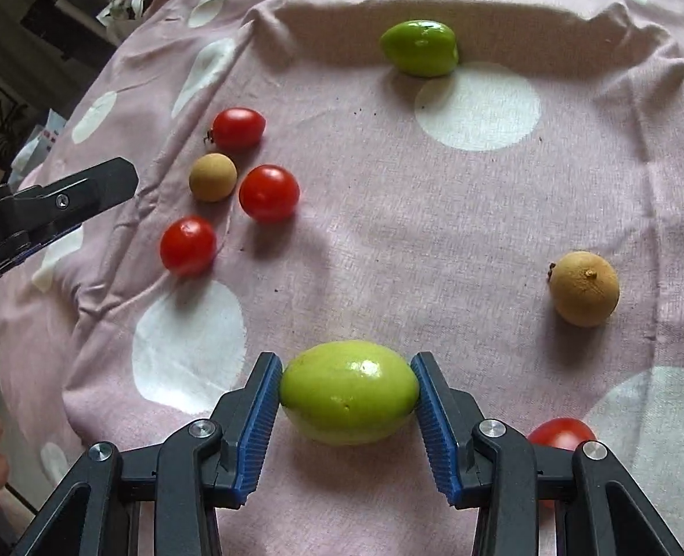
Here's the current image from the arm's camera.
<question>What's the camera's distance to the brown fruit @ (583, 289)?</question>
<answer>10 cm</answer>
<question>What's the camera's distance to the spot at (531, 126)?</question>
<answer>15 cm</answer>
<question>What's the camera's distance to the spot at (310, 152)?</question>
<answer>18 cm</answer>
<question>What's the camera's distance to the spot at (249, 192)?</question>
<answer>16 cm</answer>
